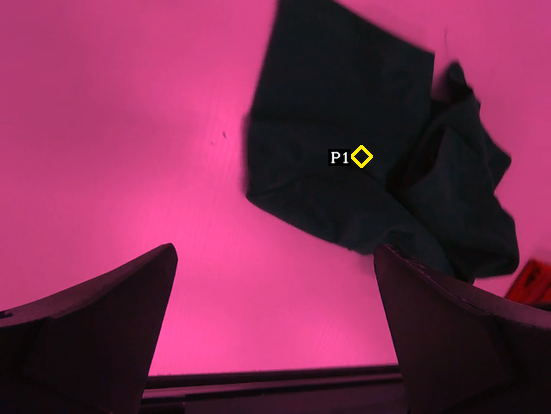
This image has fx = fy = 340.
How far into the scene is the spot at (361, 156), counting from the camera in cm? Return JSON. {"estimate_cm": 33.3}
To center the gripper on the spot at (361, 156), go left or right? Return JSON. {"estimate": "right"}
